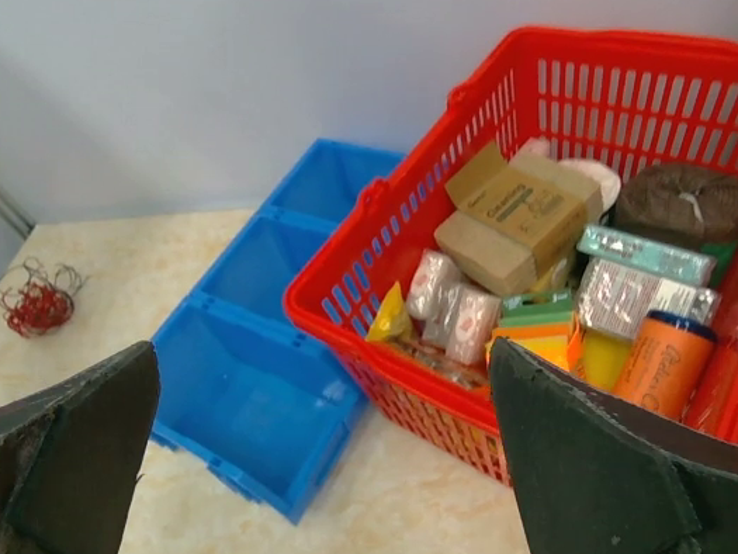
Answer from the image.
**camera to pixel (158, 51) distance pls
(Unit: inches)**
I'd say 28.4 inches.

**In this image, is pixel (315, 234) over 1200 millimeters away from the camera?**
no

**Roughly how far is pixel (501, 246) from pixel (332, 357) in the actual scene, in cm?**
Just about 20.4 centimeters.

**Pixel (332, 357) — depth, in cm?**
57.0 centimeters from the camera.

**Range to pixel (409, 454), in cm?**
Close to 59.4 centimeters.

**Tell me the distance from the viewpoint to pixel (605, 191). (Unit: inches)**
24.0 inches or so.

